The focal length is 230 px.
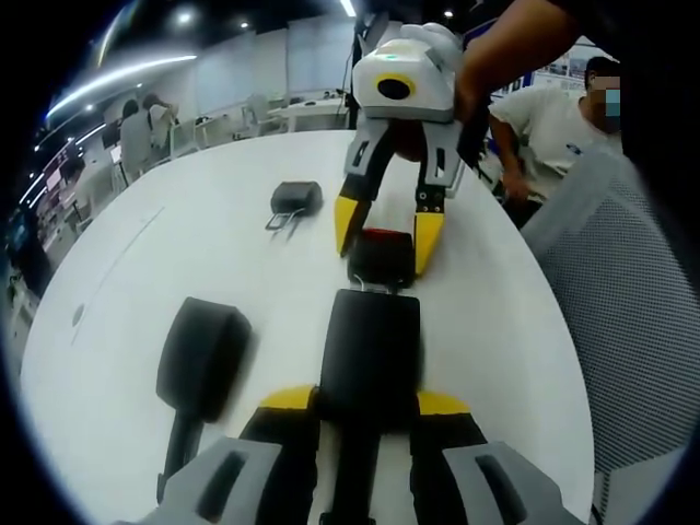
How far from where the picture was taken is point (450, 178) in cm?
15.1

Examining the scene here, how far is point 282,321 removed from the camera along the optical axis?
157 millimetres

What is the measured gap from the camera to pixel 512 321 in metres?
0.158

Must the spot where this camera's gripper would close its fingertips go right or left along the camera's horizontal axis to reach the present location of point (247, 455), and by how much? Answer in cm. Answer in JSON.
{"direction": "left", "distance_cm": 3.9}

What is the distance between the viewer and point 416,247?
0.552 ft

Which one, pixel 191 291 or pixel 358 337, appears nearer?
pixel 358 337

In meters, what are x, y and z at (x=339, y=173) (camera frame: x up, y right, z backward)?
(0.171, -0.033, -0.333)

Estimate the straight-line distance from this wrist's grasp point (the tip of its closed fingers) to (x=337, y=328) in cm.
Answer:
3.8

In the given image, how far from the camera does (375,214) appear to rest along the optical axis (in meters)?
0.250

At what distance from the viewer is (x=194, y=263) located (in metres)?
0.197

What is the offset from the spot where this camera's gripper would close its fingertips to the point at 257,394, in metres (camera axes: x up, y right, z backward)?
(-0.011, -0.067, -0.005)

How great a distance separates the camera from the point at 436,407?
8.5 centimetres

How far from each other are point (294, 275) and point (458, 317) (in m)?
0.135

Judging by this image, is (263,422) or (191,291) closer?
(263,422)

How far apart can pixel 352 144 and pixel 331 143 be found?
355mm

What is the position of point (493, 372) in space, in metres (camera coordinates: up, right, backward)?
(-0.062, 0.091, -0.131)

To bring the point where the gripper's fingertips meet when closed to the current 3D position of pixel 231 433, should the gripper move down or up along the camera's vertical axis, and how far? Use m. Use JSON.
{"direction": "down", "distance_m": 0.033}

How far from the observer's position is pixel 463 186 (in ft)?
1.064

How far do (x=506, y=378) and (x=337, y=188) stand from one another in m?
0.290

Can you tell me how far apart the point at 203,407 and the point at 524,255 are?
31.8 cm

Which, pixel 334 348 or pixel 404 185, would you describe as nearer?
pixel 334 348

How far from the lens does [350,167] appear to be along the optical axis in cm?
18.1

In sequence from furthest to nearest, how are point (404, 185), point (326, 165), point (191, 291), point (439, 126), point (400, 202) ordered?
point (326, 165) → point (404, 185) → point (400, 202) → point (191, 291) → point (439, 126)

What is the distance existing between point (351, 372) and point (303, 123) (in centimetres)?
259.0

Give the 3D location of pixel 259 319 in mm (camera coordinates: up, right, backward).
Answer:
(-28, -74, -157)

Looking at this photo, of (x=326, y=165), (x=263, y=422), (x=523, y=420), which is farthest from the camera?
(x=326, y=165)

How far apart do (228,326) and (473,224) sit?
0.876 ft
